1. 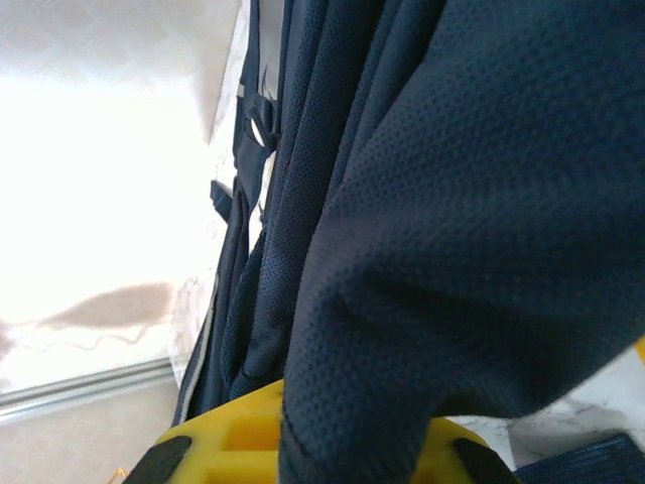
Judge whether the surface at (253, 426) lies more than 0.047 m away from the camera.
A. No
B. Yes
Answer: B
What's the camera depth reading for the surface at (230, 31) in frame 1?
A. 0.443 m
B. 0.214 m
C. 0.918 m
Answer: A
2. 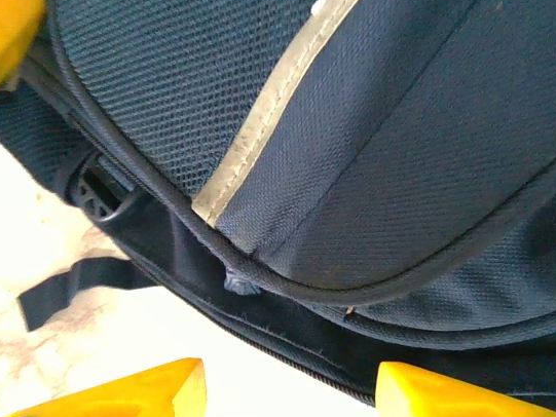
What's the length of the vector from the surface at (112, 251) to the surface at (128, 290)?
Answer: 0.025 m
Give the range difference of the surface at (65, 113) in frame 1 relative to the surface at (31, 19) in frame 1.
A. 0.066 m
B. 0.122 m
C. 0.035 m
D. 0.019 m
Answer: A
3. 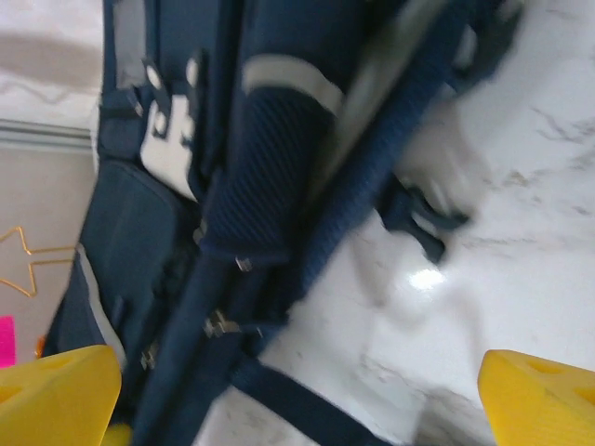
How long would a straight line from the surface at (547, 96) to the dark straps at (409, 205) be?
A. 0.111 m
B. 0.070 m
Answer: B
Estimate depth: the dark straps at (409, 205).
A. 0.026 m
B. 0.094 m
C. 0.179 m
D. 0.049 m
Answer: C
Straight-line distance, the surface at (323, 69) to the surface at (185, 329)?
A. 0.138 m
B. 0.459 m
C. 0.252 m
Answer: A
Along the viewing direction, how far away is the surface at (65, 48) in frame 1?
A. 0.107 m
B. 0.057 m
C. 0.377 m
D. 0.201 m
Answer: C
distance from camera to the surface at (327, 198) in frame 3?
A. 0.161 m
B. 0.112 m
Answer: A
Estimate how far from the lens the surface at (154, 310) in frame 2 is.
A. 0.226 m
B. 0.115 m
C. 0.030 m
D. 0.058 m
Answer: A
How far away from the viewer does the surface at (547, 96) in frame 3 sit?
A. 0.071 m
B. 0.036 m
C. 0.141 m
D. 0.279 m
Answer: C
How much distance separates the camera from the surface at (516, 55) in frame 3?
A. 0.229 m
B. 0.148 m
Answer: B
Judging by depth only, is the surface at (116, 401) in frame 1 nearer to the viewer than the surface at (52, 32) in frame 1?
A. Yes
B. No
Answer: B
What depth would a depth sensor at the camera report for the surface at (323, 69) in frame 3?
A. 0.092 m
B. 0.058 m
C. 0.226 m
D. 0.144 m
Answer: D
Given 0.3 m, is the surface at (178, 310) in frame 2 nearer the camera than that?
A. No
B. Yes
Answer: B
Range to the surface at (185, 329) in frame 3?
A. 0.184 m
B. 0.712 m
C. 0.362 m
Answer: A
